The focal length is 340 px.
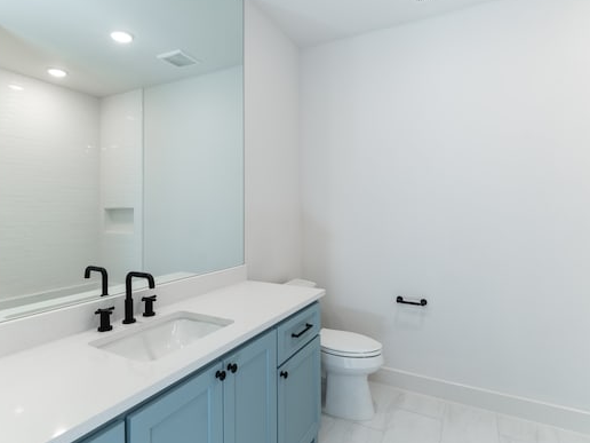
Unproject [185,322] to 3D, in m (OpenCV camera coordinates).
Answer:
(-0.48, 0.44, 1.47)

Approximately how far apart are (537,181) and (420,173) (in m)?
0.68

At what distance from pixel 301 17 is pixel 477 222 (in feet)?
6.02

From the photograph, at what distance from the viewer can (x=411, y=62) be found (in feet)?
8.14

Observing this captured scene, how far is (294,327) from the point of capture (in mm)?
1613

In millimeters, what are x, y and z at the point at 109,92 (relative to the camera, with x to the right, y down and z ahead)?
(-822, -570, 1484)

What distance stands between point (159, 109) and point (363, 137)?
59.6 inches

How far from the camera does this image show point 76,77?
136cm

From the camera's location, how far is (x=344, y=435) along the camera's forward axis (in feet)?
6.52

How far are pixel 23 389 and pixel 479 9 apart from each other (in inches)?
117

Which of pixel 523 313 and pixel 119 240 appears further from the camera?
pixel 523 313

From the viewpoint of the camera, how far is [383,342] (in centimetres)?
258

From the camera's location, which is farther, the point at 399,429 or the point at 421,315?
the point at 421,315

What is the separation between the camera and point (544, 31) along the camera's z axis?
2.13 m

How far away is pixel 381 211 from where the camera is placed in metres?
2.58

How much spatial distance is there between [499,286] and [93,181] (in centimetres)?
240

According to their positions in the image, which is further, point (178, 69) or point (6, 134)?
point (178, 69)

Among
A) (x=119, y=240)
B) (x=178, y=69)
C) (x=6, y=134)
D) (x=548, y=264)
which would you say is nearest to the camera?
(x=6, y=134)

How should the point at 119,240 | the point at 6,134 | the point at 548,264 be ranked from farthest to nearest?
the point at 548,264 > the point at 119,240 > the point at 6,134

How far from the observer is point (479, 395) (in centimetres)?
229

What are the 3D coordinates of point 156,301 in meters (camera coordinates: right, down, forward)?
(-0.63, 0.36, 1.51)

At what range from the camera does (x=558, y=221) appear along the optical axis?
2.11m

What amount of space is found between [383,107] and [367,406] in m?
2.06
